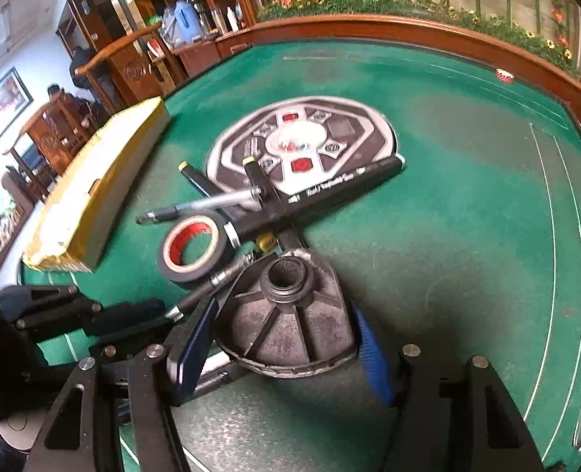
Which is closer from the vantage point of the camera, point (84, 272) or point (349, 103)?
point (84, 272)

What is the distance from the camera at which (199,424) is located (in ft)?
0.37

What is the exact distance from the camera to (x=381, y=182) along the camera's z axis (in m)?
0.19

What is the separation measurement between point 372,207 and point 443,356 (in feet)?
0.38

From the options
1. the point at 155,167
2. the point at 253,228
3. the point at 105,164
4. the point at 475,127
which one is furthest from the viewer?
the point at 105,164

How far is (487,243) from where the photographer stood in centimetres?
13.7

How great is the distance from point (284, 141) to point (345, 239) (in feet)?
0.44

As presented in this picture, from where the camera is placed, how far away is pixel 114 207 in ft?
0.78

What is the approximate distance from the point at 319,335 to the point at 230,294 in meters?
0.04

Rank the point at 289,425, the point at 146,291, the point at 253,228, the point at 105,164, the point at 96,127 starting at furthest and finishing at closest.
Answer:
the point at 96,127 > the point at 105,164 > the point at 146,291 > the point at 253,228 > the point at 289,425

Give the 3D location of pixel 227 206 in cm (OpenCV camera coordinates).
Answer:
(-5.1, -2.4, 19.7)

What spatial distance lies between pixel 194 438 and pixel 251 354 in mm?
88

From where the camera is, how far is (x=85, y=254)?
0.19m

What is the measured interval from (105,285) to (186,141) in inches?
8.35

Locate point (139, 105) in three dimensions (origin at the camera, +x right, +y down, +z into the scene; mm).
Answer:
(-259, -226, 330)

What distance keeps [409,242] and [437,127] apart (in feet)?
0.51

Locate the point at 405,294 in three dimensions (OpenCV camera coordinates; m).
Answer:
(0.070, 0.035, 0.136)

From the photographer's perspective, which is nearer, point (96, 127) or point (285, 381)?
point (285, 381)

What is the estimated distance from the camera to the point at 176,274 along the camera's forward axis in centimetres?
16.2

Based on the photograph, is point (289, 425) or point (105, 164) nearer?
point (289, 425)

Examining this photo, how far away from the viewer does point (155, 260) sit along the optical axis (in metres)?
0.19

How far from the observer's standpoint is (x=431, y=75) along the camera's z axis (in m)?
0.29

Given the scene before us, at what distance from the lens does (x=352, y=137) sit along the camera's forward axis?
0.740 feet
